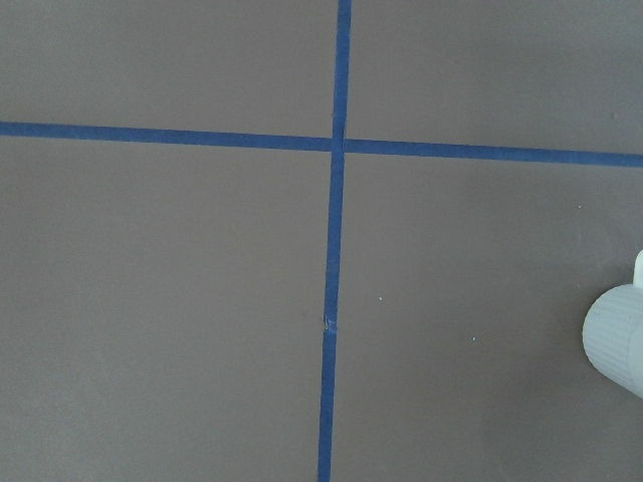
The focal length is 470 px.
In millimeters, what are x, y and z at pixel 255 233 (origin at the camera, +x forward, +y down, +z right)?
(341, -8, -48)

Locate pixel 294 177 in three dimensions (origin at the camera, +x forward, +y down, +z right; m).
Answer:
(0.340, -0.048, -0.020)

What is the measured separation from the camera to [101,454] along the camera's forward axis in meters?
0.35

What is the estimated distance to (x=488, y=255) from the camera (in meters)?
0.35

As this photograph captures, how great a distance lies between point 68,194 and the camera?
13.16 inches

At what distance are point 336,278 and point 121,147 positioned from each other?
181 mm

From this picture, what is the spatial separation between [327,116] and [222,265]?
0.434 ft

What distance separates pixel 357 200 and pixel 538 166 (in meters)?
0.14

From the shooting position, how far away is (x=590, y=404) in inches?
14.17

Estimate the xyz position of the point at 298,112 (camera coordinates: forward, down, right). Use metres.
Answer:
(0.338, -0.095, -0.017)

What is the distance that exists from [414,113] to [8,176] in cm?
29.5

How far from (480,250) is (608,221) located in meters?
0.10

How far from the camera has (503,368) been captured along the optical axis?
13.99 inches

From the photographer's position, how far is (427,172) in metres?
0.34

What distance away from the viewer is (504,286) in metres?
0.35

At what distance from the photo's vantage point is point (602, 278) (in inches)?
13.94

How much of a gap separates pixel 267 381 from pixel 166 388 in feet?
0.25

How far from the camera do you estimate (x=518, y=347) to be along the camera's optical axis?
355 millimetres
